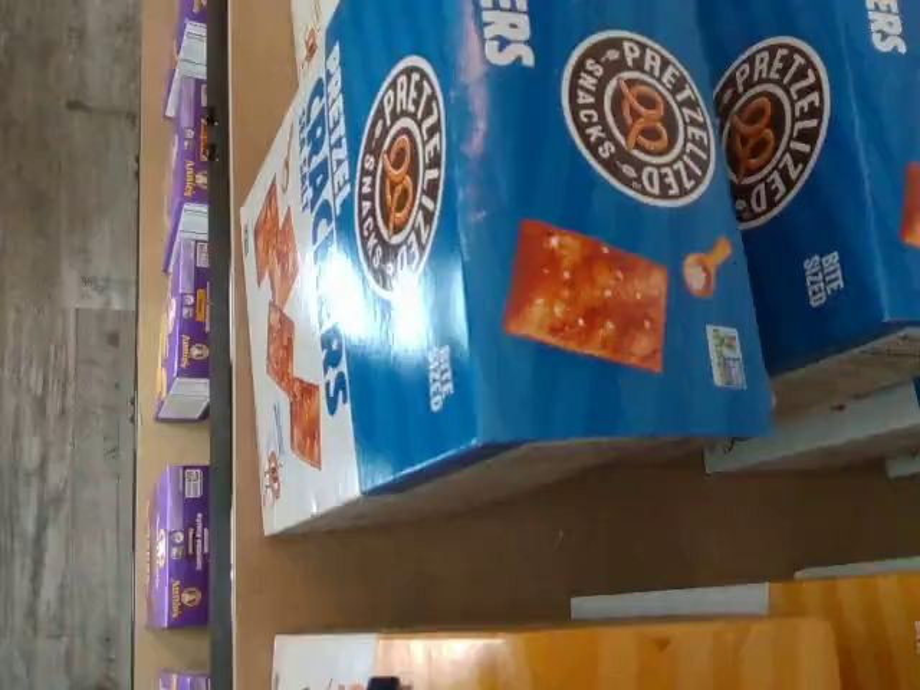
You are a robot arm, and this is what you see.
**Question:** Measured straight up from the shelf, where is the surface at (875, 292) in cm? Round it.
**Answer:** Around 21 centimetres.

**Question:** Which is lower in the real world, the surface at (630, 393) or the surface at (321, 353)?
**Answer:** The surface at (321, 353).

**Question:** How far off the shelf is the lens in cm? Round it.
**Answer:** Around 35 centimetres.

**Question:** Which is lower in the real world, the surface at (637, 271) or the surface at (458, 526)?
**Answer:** The surface at (458, 526).

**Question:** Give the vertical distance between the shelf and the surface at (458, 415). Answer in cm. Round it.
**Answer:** Around 20 centimetres.

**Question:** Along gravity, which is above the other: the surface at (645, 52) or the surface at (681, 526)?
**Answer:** The surface at (645, 52).

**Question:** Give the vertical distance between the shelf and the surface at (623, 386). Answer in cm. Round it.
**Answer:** Around 22 centimetres.

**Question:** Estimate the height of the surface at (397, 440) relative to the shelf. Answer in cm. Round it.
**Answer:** Around 17 centimetres.

